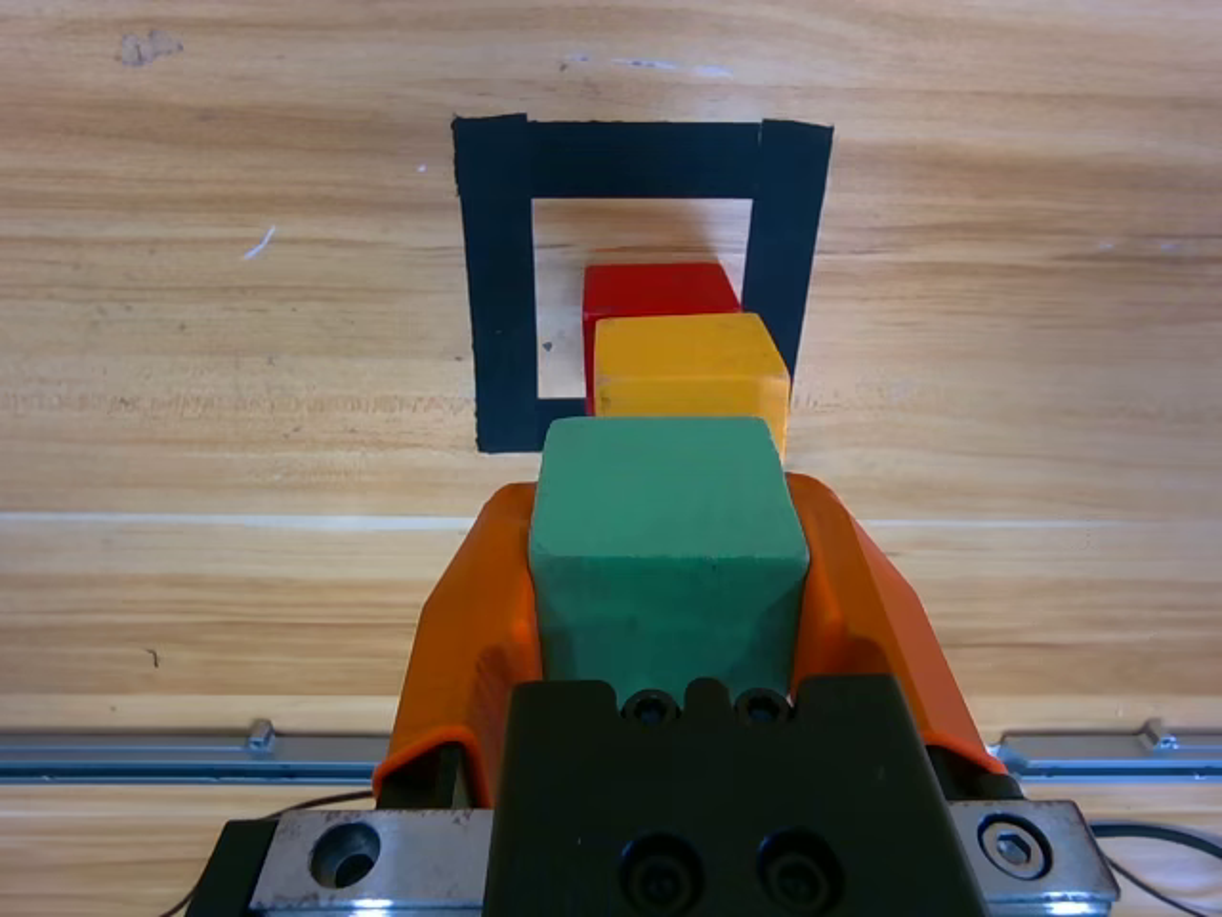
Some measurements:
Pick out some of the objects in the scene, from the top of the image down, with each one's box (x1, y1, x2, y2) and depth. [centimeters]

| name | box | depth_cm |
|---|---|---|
| red block | [582, 262, 741, 415] | 20.5 |
| yellow block | [594, 313, 790, 457] | 15.9 |

